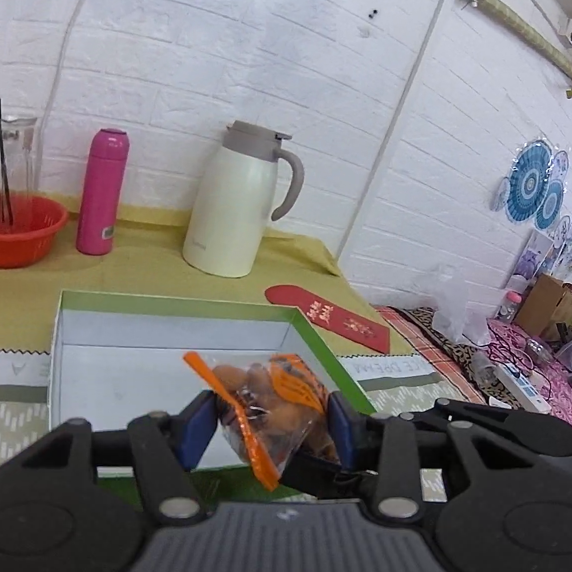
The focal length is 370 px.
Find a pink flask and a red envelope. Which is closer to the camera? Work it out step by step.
Pink flask: at (110, 144), depth ~ 46.0 cm
Red envelope: at (324, 313), depth ~ 63.3 cm
Compare the depths: 46.0 < 63.3
Closer to the camera: pink flask
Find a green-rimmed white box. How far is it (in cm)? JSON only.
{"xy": [118, 367], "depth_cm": 35.3}
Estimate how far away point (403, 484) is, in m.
0.067
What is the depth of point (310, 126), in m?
0.664
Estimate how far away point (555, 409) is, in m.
0.823
